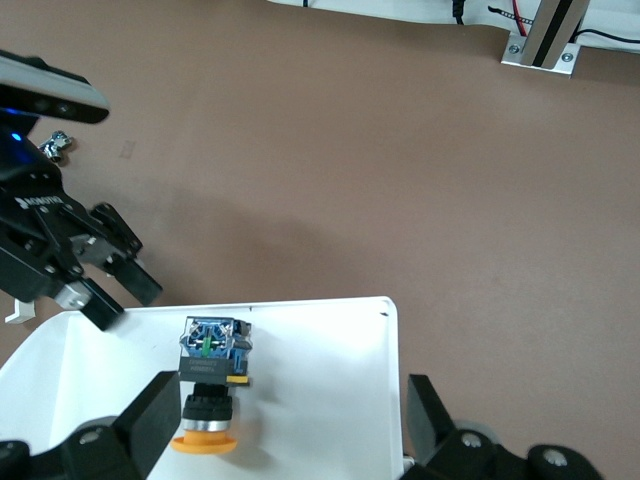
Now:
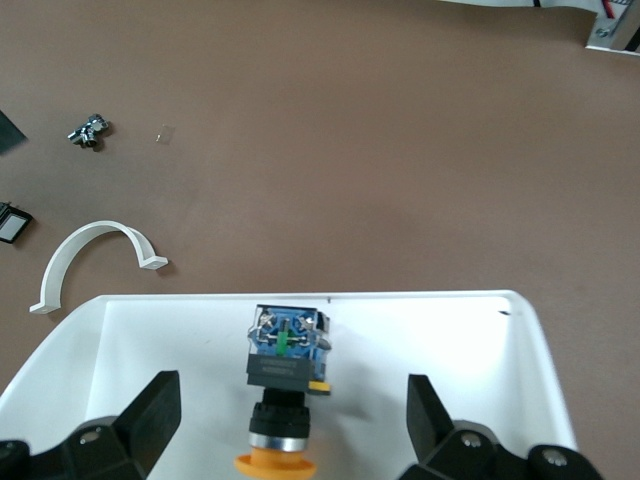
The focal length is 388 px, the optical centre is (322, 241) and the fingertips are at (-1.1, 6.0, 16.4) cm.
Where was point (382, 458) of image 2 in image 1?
[291, 436]
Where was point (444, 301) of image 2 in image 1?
[338, 307]
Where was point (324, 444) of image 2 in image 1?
[245, 424]
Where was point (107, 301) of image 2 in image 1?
[69, 316]
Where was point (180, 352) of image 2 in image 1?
[132, 356]
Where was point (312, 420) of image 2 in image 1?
[234, 406]
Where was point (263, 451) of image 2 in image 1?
[192, 432]
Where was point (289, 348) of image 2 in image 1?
[211, 350]
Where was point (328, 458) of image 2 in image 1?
[248, 434]
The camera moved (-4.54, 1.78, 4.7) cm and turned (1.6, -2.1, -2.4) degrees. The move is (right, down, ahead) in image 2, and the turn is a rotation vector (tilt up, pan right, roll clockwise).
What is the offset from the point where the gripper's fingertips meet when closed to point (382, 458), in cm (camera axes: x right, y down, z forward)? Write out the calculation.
In image 1: (291, 436)
Lens distortion: small
With the camera's turn undone = (291, 436) rotated by (-1.6, 2.1, 2.4) degrees = (296, 448)
Parallax in x = 296 - 382 = -86 px
Pixels from centre = 296 - 322 = -26 px
Depth = (focal length × move right - pixels from centre × move ahead) / parallax = (388 × (-4.54) - (-26) × 4.7) / (-86) = (-1761.52 - (-122.2)) / (-86) = -1639.32 / (-86) = 19.1 cm
Right of the camera = (x - centre x) × depth / focal length = (382 - 322) × 19.1 / 388 = 3.0 cm
Down from the camera = (y - centre y) × depth / focal length = (458 - 241) × 19.1 / 388 = 10.7 cm
From the fingertips = (right, down, depth) - fingertips = (3.0, 10.7, 19.1) - (-1.1, 6.0, 16.4) = (4.1, 4.7, 2.7) cm
Is that point where the fingertips would close? no
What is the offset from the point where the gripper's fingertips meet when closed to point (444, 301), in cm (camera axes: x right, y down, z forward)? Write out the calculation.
In image 1: (338, 307)
Lens distortion: small
With the camera's turn undone = (338, 307) rotated by (-1.6, 2.1, 2.4) degrees = (349, 319)
Parallax in x = 349 - 444 = -95 px
Pixels from centre = 349 - 322 = 27 px
Depth = (focal length × move right - pixels from centre × move ahead) / parallax = (388 × (-4.54) - 27 × 4.7) / (-95) = (-1761.52 - 126.9) / (-95) = -1888.42 / (-95) = 19.9 cm
Right of the camera = (x - centre x) × depth / focal length = (444 - 322) × 19.9 / 388 = 6.3 cm
Down from the camera = (y - centre y) × depth / focal length = (301 - 241) × 19.9 / 388 = 3.1 cm
From the fingertips = (right, down, depth) - fingertips = (6.3, 3.1, 19.9) - (-1.1, 6.0, 16.4) = (7.4, -2.9, 3.5) cm
Is that point where the fingertips would close? no
